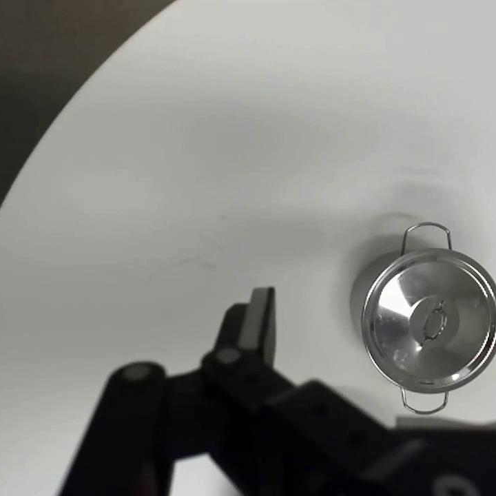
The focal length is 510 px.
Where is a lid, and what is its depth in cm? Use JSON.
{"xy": [433, 304], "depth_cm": 34.8}
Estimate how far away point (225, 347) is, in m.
0.122
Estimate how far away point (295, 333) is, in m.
0.411
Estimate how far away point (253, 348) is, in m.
0.121
